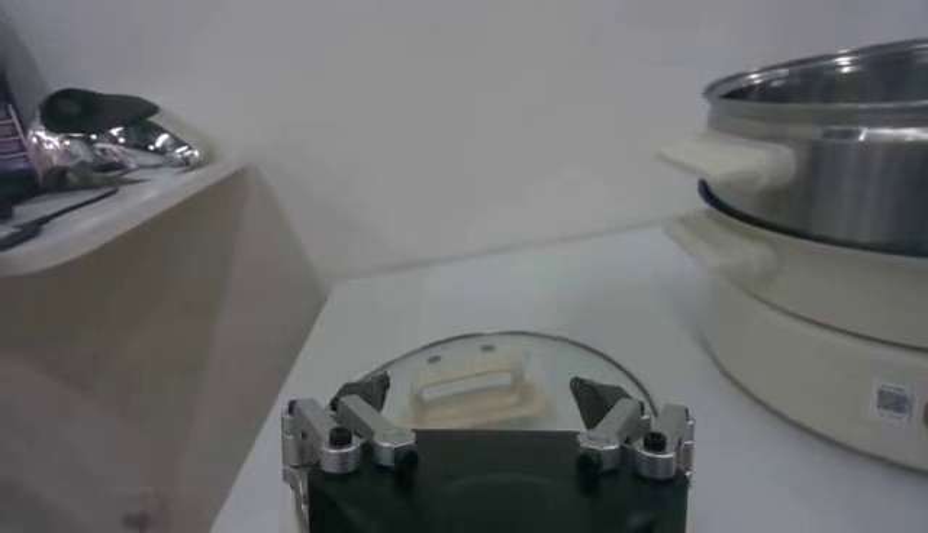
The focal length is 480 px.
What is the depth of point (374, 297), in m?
0.63
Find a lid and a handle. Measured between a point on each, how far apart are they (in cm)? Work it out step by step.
Lid: pixel (482, 380), depth: about 35.9 cm
Handle: pixel (751, 165), depth: about 26.6 cm
Difference across the image: about 20.5 cm
Depth difference = 35.9 - 26.6 = 9.3 cm
Distance = sqrt(difference across the image^2 + depth difference^2) = sqrt(20.5^2 + 9.3^2) = 22.5 cm
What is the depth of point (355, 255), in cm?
70.2
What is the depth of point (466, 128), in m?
0.63
